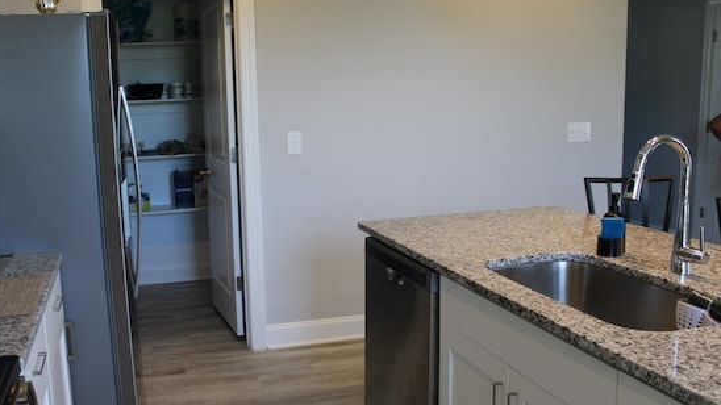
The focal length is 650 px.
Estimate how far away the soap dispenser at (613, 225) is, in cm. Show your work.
Opposite edges: (614, 193), (610, 257)
Actual size ≈ 19.5 cm
Apparent size = √((614 − 610)² + (257 − 193)²) = 64 px
Depth = focal length × actual size ÷ apparent size = 650 × 19.5 ÷ 64 = 198.0 cm
